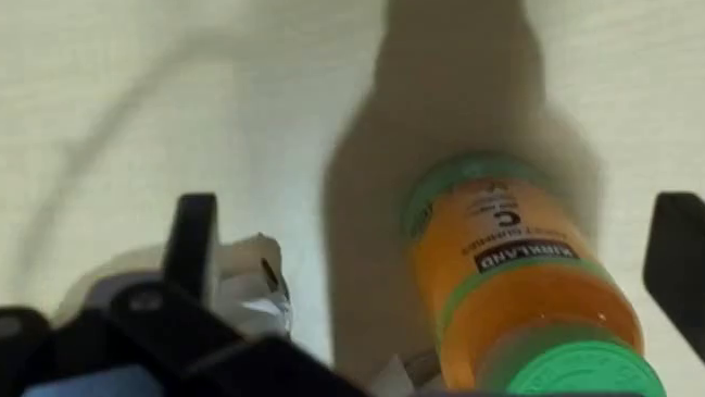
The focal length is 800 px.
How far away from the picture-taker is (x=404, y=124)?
47.6cm

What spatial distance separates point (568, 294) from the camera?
0.36 metres

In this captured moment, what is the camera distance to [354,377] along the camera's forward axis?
21.56 inches

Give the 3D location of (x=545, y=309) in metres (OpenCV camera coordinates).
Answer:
(0.083, 0.048, 0.359)

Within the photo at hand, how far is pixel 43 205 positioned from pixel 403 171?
223mm

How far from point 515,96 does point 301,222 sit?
0.15 m

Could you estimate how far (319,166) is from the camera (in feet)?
1.59

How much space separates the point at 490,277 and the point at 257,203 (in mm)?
169

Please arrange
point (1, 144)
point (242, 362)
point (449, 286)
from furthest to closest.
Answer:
point (1, 144)
point (449, 286)
point (242, 362)

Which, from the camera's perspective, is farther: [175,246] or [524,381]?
[524,381]

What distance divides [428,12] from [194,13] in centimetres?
13.3

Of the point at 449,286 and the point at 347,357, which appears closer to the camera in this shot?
the point at 449,286

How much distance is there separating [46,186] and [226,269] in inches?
4.86

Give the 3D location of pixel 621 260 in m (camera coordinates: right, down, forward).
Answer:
(0.167, 0.038, 0.518)

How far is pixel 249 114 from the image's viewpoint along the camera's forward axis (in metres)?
0.47

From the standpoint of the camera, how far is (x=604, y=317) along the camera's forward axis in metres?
0.36

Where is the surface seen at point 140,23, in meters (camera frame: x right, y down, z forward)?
(-0.121, -0.100, 0.442)

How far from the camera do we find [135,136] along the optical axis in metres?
0.47

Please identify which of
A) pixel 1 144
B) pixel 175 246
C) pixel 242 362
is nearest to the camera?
pixel 242 362

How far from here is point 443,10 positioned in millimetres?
451

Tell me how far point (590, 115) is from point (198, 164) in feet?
0.77

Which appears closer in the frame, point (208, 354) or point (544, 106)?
point (208, 354)

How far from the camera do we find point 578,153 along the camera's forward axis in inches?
19.30
